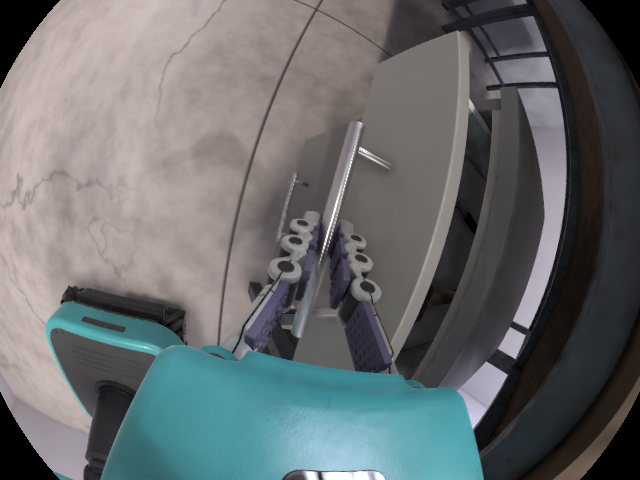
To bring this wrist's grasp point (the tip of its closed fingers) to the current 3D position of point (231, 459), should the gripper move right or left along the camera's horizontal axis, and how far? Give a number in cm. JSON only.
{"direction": "left", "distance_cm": 1.8}

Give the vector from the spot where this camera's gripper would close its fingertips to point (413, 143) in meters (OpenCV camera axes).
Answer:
(0.066, -0.072, -0.012)

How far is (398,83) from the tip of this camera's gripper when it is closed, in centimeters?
16.5

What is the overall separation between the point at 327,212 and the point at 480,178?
333 millimetres

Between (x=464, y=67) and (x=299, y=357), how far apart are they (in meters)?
0.334

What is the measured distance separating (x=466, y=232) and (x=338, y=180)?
0.290 metres

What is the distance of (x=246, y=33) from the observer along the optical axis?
1.410 feet

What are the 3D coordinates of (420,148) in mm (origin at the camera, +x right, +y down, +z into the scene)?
(72, -66, 132)

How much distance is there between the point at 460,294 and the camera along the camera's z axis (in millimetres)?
182

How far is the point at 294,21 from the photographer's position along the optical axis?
47.3 cm

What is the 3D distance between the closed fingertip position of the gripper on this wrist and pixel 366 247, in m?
0.038

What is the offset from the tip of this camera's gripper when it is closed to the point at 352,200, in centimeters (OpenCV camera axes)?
(2.7, -3.7, 4.5)

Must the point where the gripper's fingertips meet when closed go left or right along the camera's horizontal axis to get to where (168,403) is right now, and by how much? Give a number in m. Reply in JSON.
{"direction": "left", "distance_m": 0.031}

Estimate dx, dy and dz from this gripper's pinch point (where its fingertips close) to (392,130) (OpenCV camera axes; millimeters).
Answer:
(58, -94, 9)

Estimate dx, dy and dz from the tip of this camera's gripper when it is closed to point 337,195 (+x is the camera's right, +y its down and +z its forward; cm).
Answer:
(0.8, -3.0, -0.9)

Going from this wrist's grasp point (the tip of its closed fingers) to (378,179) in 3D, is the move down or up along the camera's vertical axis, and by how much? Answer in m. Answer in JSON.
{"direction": "up", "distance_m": 0.050}

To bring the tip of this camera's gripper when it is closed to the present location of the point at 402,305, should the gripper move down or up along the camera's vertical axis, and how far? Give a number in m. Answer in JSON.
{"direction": "down", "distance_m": 0.042}

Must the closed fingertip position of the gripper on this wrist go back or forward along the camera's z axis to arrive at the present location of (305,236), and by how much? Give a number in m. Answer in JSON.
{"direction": "back", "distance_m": 0.026}

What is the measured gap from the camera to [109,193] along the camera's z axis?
393 millimetres

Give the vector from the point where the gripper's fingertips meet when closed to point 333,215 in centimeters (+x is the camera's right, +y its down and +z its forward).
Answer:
(0.5, -1.6, -0.8)
